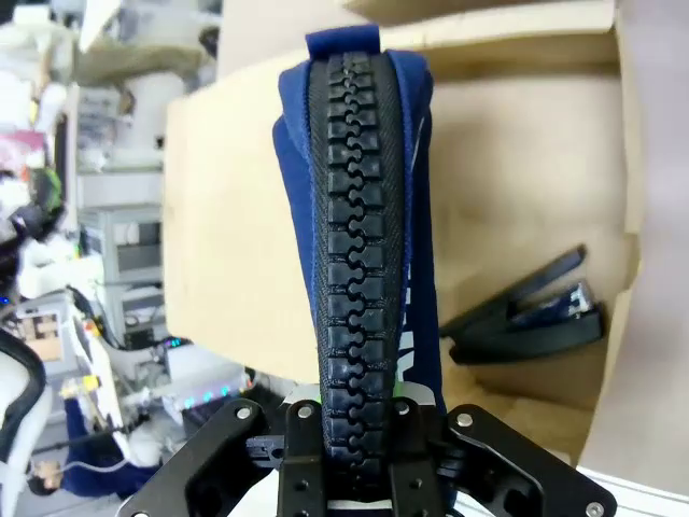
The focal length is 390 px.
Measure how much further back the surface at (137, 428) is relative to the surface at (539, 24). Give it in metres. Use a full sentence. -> Seen from the camera, the surface at (137, 428) lies further off than the surface at (539, 24) by about 1.625 meters.
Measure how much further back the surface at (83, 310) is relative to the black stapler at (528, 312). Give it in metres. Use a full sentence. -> Seen from the camera, the surface at (83, 310) lies further off than the black stapler at (528, 312) by about 1.510 meters.
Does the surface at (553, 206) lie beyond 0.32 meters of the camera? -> no
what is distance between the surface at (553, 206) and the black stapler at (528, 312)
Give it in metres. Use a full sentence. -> As the crow flies, the surface at (553, 206) to the black stapler at (528, 312) is 0.073 meters.
